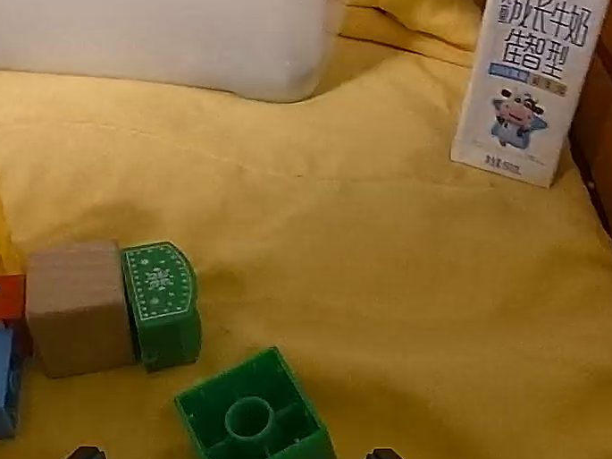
Question: Which of the brown cube at (x=78, y=316) or the green square block at (x=256, y=433) would come nearer the other if slid leftward in the camera's view?
A. the brown cube B. the green square block
Answer: B

Question: To crop the green square block at (x=256, y=433) out of this picture while leaving the brown cube at (x=78, y=316) in, which edge, left or right, should the crop come from?
A. left B. right
Answer: B

